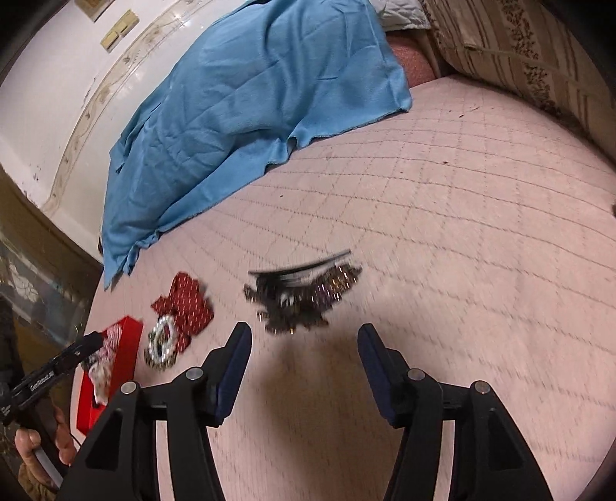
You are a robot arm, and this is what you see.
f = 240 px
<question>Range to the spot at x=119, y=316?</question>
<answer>42.2 cm from the camera.</answer>
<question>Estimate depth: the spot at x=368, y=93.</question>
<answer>Its depth is about 31.8 cm.</answer>
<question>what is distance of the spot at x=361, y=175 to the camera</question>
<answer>Close to 25.2 cm.</answer>
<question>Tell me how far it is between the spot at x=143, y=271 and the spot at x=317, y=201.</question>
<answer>They're about 45.6 cm apart.</answer>
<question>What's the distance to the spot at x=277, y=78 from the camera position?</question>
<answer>The depth is 32.5 cm.</answer>
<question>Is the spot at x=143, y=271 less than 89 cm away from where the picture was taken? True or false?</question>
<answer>true</answer>
